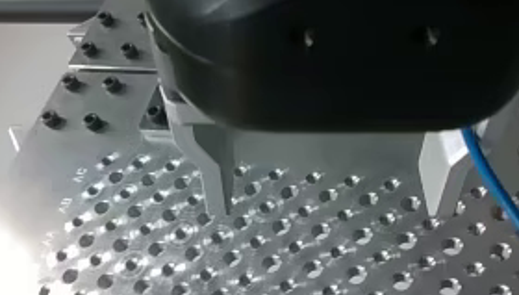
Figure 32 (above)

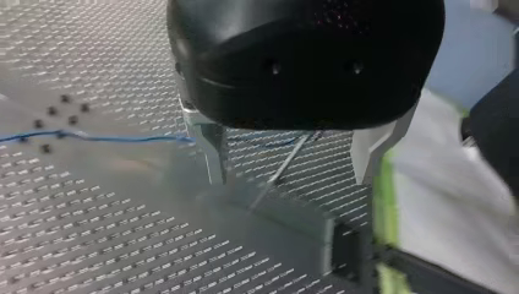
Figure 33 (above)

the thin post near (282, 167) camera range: 0.592 m
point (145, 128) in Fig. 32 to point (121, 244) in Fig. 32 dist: 0.073 m
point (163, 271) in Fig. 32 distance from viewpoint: 0.272 m
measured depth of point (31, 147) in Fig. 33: 0.465 m
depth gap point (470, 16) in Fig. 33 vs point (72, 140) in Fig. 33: 0.871 m
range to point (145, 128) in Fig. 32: 0.330 m
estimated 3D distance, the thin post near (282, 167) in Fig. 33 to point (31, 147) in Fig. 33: 0.344 m
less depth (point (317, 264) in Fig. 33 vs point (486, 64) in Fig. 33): Point (317, 264) in Fig. 33
